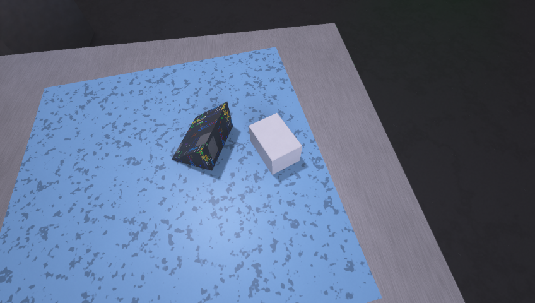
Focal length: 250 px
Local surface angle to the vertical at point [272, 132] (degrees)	90
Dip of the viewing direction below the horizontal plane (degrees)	59
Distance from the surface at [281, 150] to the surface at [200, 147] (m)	0.097
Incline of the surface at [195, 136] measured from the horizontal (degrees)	41
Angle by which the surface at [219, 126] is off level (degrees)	90
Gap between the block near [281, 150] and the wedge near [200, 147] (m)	0.035
